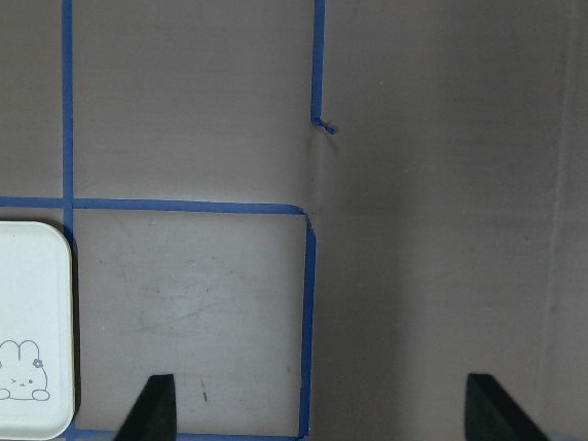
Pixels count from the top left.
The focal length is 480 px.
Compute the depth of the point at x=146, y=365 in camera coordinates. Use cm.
48.3 cm
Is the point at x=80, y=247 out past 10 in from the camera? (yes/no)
Yes
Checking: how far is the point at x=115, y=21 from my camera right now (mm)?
448 mm
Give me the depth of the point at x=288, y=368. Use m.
0.485 m
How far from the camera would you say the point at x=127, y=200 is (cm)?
46.5 cm
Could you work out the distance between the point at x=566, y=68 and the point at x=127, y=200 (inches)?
17.4 in
